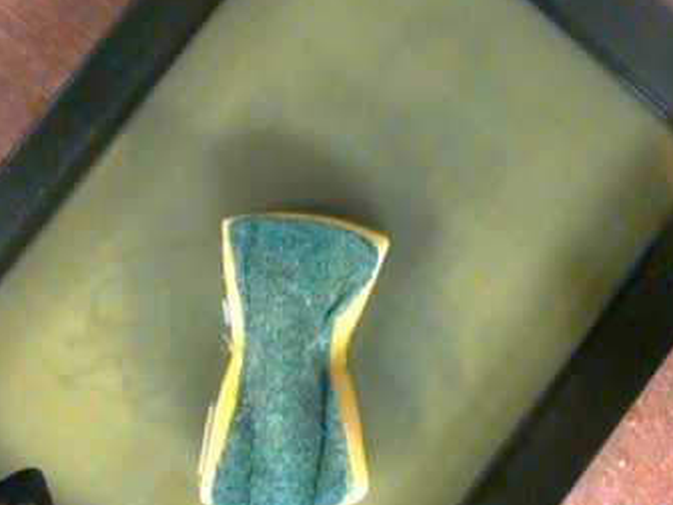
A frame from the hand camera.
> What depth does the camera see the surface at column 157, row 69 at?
Estimated at 217 mm.
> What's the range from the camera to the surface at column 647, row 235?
About 233 mm.
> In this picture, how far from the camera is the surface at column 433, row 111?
Estimated at 227 mm.
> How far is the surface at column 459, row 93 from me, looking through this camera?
Estimated at 227 mm.
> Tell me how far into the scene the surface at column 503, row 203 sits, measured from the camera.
229 mm from the camera.
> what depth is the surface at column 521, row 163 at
It's roughly 229 mm from the lens.
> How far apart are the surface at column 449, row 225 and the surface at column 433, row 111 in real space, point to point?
My estimate is 40 mm.
